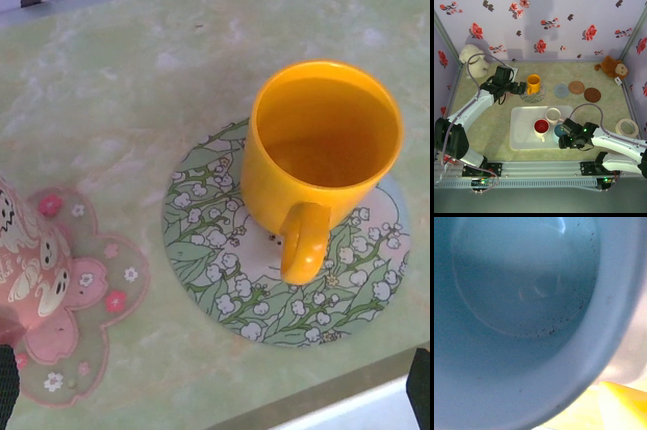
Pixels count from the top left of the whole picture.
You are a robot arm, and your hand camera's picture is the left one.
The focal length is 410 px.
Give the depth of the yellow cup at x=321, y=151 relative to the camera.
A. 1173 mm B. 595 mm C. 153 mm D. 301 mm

D. 301 mm

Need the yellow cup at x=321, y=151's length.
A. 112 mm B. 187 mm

A. 112 mm

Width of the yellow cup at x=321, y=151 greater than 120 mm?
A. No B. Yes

A. No

